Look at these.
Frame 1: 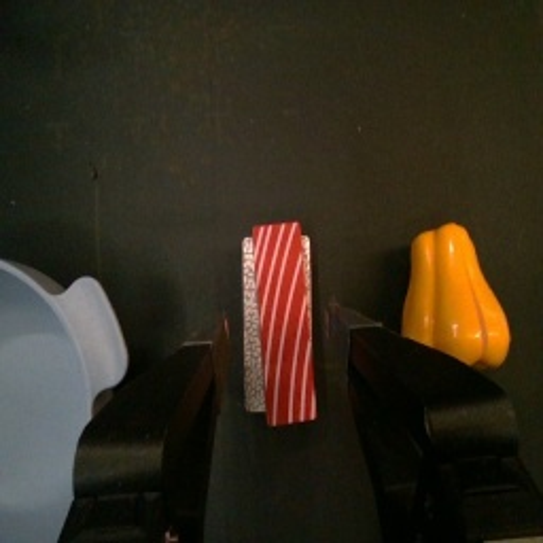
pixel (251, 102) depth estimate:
19.4 cm
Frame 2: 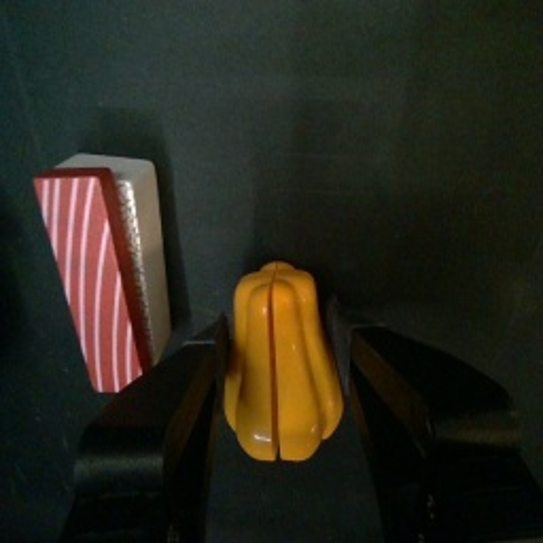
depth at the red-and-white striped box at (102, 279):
11.9 cm
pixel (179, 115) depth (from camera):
12.1 cm
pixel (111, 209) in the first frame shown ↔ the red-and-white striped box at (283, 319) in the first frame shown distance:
10.9 cm
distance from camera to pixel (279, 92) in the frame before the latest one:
19.5 cm
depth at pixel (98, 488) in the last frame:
6.9 cm
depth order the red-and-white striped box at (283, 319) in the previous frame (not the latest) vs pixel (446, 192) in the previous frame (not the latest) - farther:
pixel (446, 192) in the previous frame (not the latest)
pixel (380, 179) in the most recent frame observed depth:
12.1 cm
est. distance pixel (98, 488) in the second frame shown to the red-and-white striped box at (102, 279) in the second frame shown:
6.5 cm
